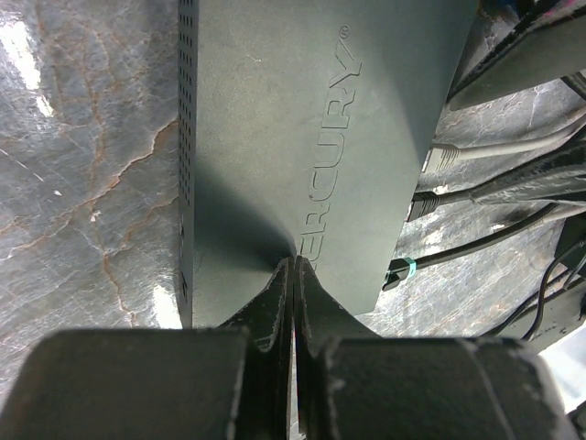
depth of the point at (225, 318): 5.9 inches.
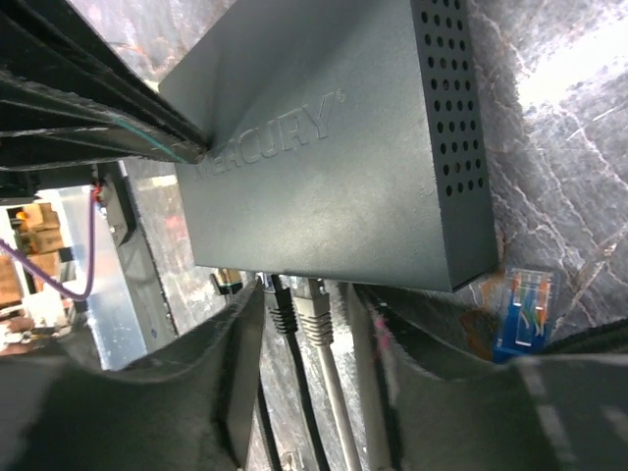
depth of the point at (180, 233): 11.6 inches.
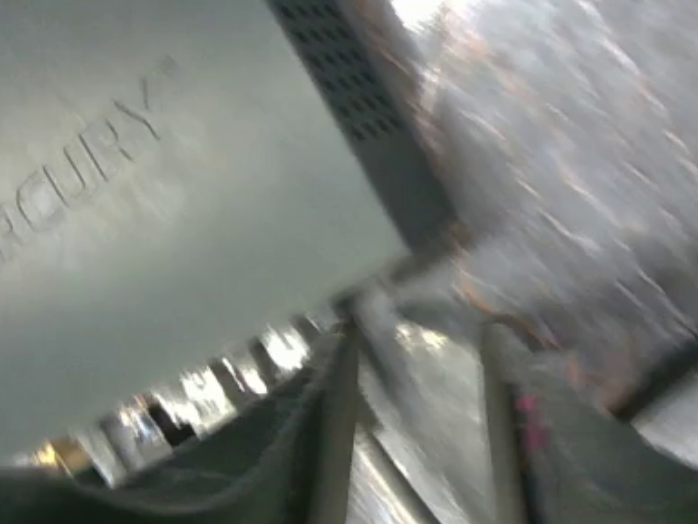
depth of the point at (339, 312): 6.6 inches.
